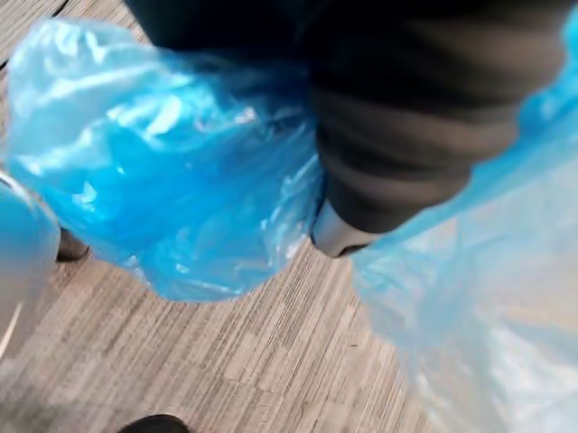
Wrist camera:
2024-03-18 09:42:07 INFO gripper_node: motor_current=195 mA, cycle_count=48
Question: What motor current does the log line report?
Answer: 195 mA

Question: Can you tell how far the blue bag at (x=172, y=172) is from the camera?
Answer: about 77 millimeters

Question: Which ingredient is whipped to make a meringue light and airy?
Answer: Egg whites

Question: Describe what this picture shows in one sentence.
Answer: A blurry close-up shows translucent blue plastic on either side of a dark, ridged object, above a floor with a streaky wood-like pattern.

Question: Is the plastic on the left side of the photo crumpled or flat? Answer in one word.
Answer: Crumpled

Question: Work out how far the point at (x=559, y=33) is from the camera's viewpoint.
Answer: about 41 millimeters

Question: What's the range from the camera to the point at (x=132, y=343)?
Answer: about 520 millimeters

